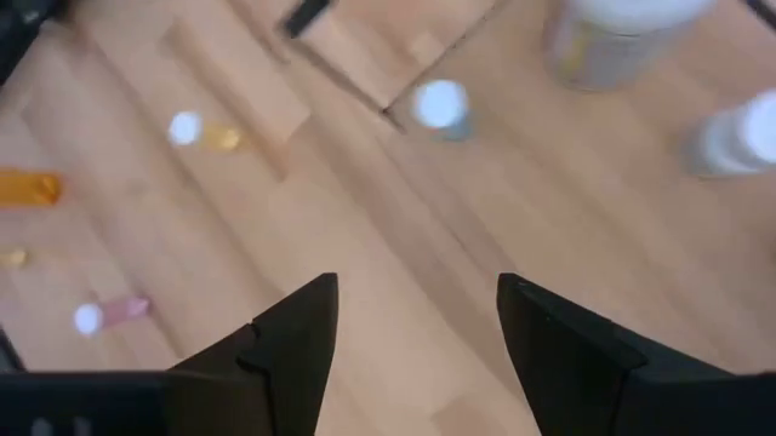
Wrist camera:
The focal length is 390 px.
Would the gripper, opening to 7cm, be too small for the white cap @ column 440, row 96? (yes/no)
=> No
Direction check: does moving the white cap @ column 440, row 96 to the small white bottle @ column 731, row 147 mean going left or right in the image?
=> Right
